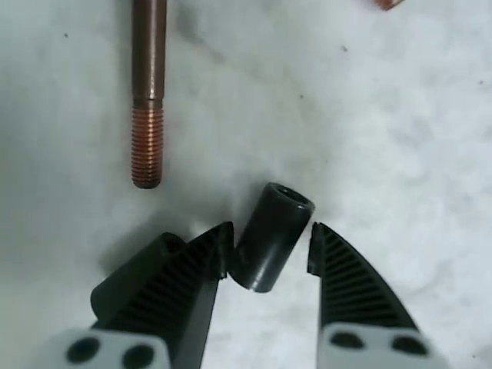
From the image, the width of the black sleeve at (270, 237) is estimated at 0.7 inches.
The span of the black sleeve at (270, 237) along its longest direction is 1.4 inches.
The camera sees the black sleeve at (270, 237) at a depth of 4.3 inches.
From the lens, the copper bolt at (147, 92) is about 3.9 inches away.
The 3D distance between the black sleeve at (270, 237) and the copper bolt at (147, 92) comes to 2.2 inches.
